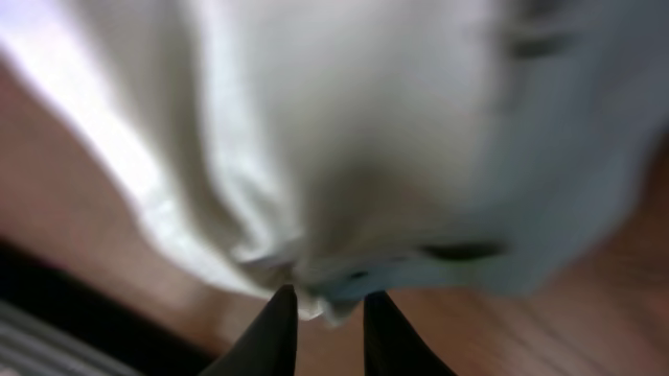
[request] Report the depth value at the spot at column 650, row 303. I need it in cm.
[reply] The spot at column 650, row 303 appears at a camera distance of 11.3 cm.
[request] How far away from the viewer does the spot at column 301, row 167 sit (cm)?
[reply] The distance between the lens and the spot at column 301, row 167 is 10.8 cm.
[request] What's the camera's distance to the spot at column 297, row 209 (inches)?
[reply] Seen from the camera, the spot at column 297, row 209 lies at a depth of 4.5 in.
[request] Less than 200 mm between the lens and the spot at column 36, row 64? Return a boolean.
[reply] true
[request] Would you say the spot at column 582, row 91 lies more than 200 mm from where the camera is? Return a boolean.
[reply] false
